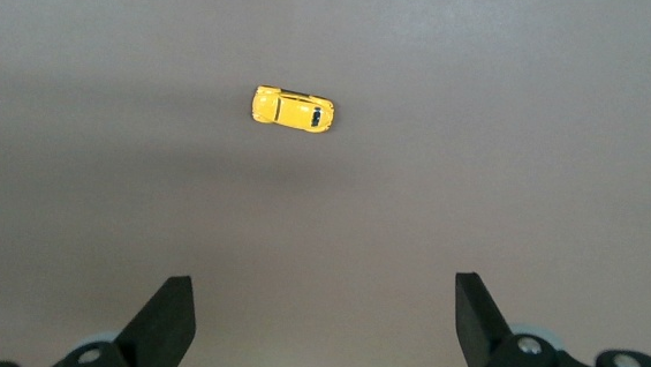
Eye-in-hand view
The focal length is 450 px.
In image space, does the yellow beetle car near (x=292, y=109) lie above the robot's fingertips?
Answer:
Yes.
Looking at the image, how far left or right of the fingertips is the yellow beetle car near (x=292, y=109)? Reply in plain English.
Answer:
The lateral shift required before the jaws line up with the yellow beetle car near (x=292, y=109) is 6.4 centimeters to the left.
